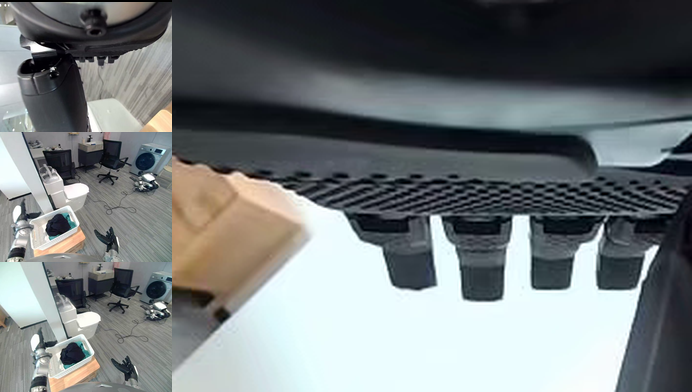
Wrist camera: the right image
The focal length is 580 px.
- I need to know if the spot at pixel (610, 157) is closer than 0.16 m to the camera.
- yes
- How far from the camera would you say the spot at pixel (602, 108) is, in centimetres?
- 5.4 cm
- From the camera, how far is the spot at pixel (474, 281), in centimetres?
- 14.1 cm
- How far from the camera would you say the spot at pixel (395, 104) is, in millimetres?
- 57 mm
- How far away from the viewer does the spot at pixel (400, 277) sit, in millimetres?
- 139 mm
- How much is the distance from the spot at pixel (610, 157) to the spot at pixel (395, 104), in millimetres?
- 25 mm
